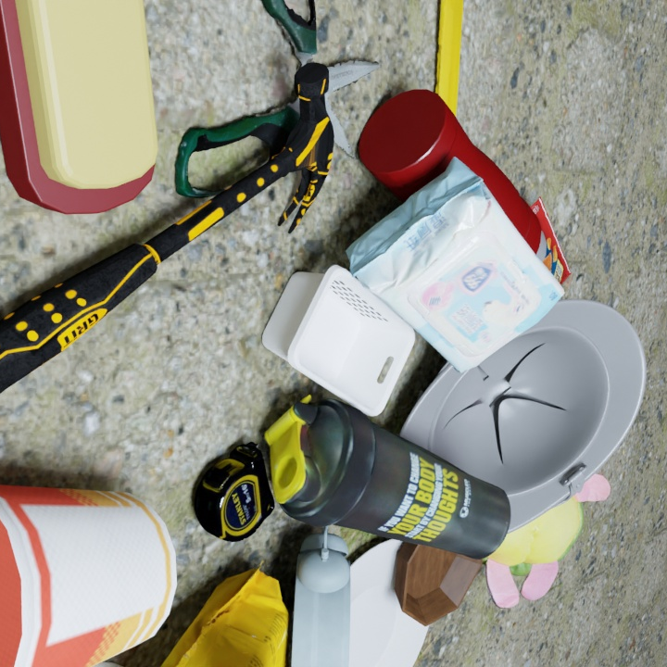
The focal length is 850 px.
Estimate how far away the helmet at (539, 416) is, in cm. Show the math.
Opposite edges: (612, 309), (469, 474)
True span across the line of sight ≈ 21.1 cm
Span in pixels = √((612 - 469)² + (474 - 309)²) = 218 px
Distance = focal length · true span / span in pixels = 850 · 21.1 / 218 = 82.3 cm
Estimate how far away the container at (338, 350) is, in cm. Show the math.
Opposite edges: (281, 294), (401, 373)
True span across the line of sight ≈ 11.2 cm
Span in pixels = √((401 - 281)² + (373 - 294)²) = 144 px
Distance = focal length · true span / span in pixels = 850 · 11.2 / 144 = 66.1 cm
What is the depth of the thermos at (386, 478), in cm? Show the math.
Opposite edges: (266, 430), (491, 553)
True span across the line of sight ≈ 20.5 cm
Span in pixels = √((491 - 266)² + (553 - 430)²) = 256 px
Distance = focal length · true span / span in pixels = 850 · 20.5 / 256 = 68.1 cm
